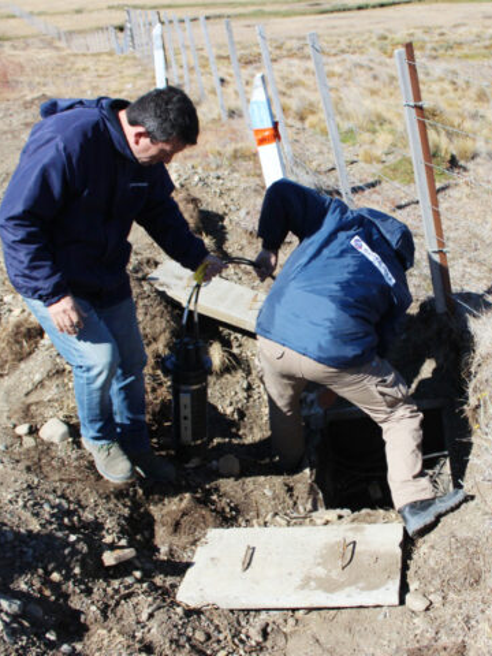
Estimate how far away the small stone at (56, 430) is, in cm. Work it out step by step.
Edges: (38, 431), (70, 431)
Physical size ≈ 17.1 cm
Size in pixels = 70 - 38 = 32 px
Focal length ≈ 740 px
Depth = focal length · physical size / size in pixels = 740 · 17.1 / 32 = 395.4 cm
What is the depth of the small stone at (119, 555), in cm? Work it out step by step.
Edges: (101, 560), (136, 553)
Physical size ≈ 15.6 cm
Size in pixels = √((136 - 101)² + (560 - 553)²) = 36 px
Depth = focal length · physical size / size in pixels = 740 · 15.6 / 36 = 320.7 cm
